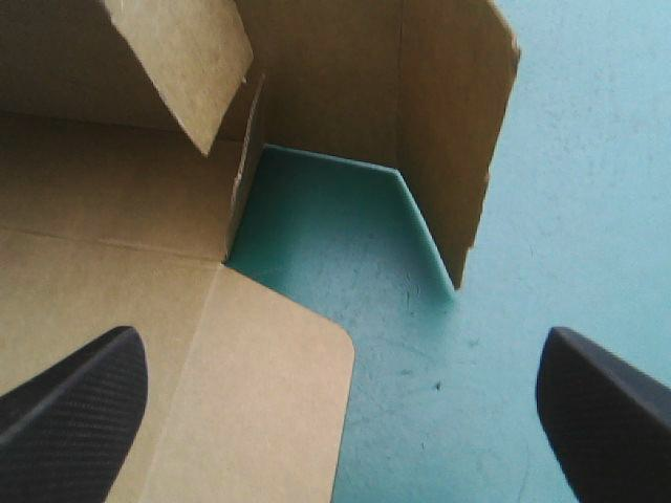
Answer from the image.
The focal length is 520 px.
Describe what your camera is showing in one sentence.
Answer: An open brown cardboard box with its flaps spread sits on a blue-green surface, with two dark gripper fingers showing at the lower left and lower right.
depth of pixel [464, 127]
Measure in centimetres. Reply in plain English.
Answer: Roughly 21.4 centimetres from the viewpoint.
Compared with pixel [458, 218], is pixel [95, 388] farther from the camera?
Answer: Nope
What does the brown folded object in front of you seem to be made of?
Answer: It seems to be made of cardboard.
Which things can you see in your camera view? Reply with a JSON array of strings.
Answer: ["open cardboard box with flaps", "blue-green surface", "two dark gripper fingers"]
how far away is pixel [402, 107] from the camera in this shot
Measure in centimetres. Reply in plain English.
Answer: Approximately 27.4 centimetres.
Distance of the point at [451, 115] from the lens? Measure in centimetres. Reply in plain English.
Answer: Around 22.2 centimetres.
